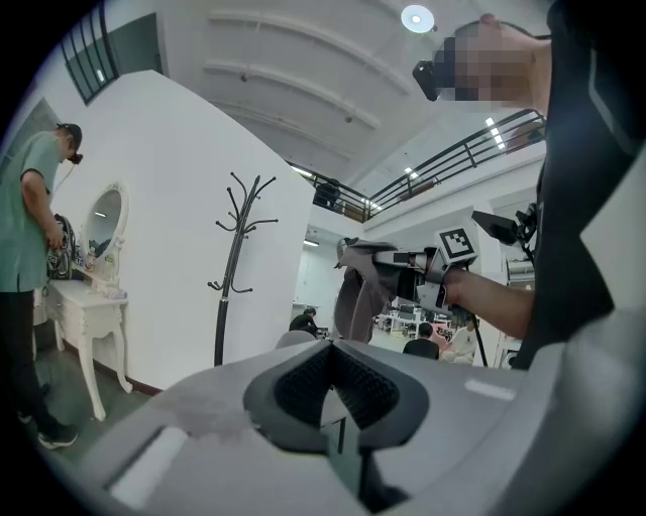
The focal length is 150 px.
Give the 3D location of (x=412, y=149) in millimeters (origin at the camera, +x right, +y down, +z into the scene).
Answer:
(2767, -3533, 3859)

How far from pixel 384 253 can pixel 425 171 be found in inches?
135.03

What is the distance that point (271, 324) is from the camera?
1.009 meters

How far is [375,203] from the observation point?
364.2 centimetres

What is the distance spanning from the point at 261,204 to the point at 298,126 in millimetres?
5186

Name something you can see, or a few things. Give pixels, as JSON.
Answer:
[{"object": "garment", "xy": [358, 293]}]

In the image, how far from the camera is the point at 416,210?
7.881ft

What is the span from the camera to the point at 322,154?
5.117m

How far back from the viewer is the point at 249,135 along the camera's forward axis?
1165 mm

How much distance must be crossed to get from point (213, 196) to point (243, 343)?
1.109 meters

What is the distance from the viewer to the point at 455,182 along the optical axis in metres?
1.731

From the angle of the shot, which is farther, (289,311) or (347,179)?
(347,179)

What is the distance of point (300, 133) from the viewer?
4348 mm

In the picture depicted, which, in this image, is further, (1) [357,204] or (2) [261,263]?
(1) [357,204]

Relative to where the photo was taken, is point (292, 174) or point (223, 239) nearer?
point (223, 239)

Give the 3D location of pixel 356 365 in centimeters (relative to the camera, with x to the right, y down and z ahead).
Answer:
(1.8, 6.1, 7.7)

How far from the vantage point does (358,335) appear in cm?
29.5

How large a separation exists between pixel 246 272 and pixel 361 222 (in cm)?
319.6
